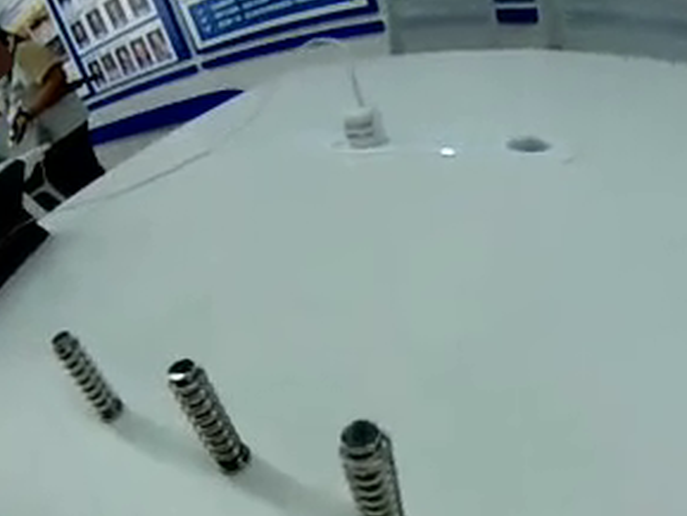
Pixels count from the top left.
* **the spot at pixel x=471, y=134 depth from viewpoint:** 50.3 cm
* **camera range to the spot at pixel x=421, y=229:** 34.9 cm
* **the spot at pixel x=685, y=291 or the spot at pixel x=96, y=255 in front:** The spot at pixel x=685, y=291
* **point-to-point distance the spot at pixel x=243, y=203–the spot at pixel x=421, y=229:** 19.7 cm
